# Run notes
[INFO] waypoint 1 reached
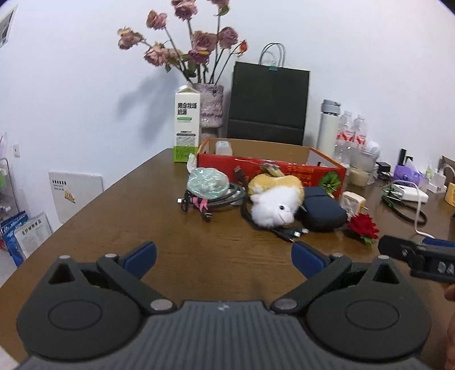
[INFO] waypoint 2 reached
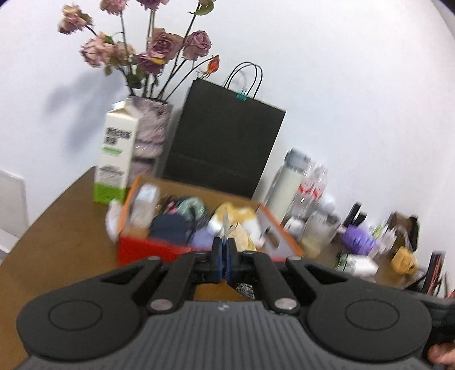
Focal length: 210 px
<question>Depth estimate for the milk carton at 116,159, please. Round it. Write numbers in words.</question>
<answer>thirty-nine centimetres</answer>
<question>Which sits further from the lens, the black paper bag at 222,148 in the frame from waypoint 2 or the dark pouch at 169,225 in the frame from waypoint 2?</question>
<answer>the black paper bag</answer>
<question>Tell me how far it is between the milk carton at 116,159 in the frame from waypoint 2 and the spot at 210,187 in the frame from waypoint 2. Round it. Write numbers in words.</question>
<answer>twenty-six centimetres</answer>
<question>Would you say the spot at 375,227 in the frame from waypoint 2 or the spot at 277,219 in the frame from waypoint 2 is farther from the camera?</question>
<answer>the spot at 375,227 in the frame from waypoint 2</answer>
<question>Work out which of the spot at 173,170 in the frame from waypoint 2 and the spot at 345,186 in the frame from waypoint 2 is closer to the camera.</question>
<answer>the spot at 173,170 in the frame from waypoint 2</answer>
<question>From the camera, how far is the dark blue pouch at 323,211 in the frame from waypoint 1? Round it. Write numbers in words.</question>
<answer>thirty centimetres</answer>
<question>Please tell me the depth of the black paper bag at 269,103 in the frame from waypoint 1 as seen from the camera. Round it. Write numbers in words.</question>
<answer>sixty-two centimetres</answer>
